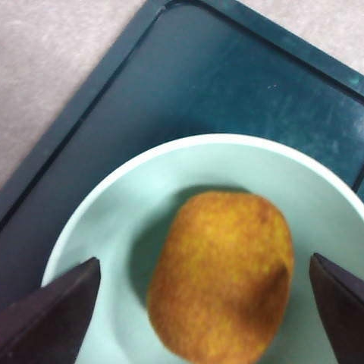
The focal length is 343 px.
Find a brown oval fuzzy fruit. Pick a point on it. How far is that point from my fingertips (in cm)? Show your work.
Where the fingertips would meet: pixel (209, 265), depth ≈ 12.3 cm
Brown oval fuzzy fruit: pixel (221, 276), depth ≈ 12.4 cm
Ahead = object depth − fingertip depth = 12.4 − 12.3 = 0.1 cm
Right of the fingertips ≈ 0.4 cm
Down from the fingertips ≈ 0.4 cm
Straight-line distance = √(ahead² + right² + down²) = √(0.1² + 0.4² + 0.4²) = 0.6 cm
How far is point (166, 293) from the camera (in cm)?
13.0
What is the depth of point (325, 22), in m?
0.213
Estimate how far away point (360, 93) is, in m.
0.196
